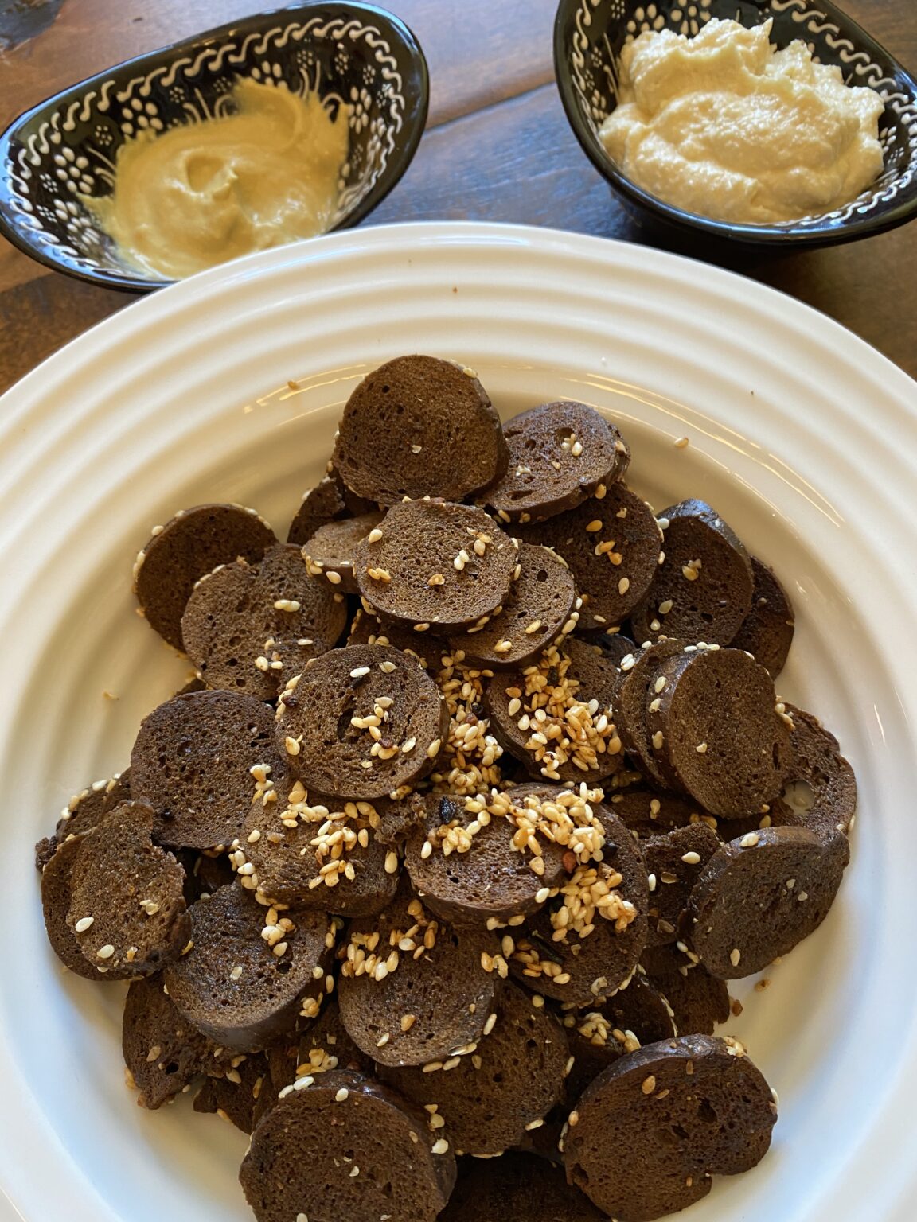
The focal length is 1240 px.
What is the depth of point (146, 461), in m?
0.297
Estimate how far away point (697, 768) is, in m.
0.269
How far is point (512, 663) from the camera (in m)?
0.274
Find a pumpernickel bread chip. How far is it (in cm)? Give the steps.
Position in the image: (588, 924)
Opposite edges: (552, 995), (632, 838)
Size in the image = sqrt((632 - 552)^2 + (995 - 838)^2) = 176 px
Real size: about 3.6 cm
Distance = focal length * real size / size in the image = 1240 * 3.6 / 176 = 25.4 cm
